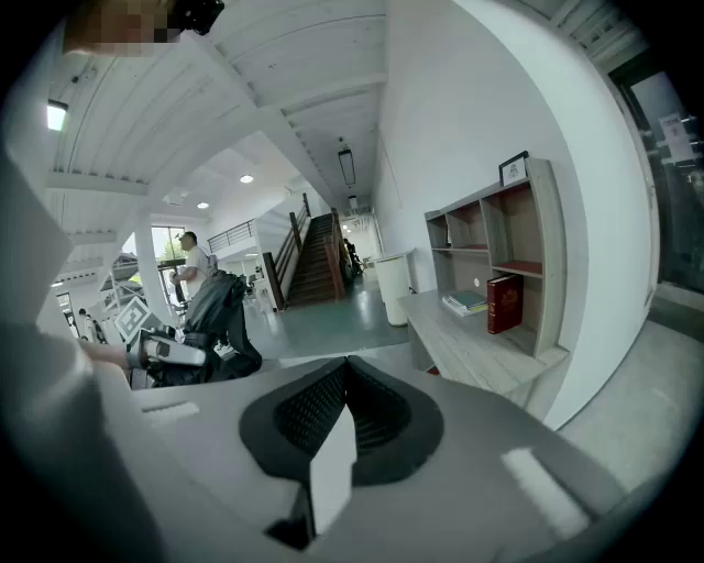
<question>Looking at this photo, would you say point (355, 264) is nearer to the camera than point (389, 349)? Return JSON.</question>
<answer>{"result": false}</answer>
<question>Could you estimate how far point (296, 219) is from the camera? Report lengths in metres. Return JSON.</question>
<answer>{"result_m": 5.09}</answer>
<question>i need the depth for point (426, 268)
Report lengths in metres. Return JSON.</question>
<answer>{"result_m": 1.74}</answer>
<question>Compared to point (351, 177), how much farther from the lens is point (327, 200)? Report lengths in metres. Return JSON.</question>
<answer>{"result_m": 1.36}</answer>
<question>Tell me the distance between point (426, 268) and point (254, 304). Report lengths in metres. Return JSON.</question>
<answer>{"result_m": 4.07}</answer>
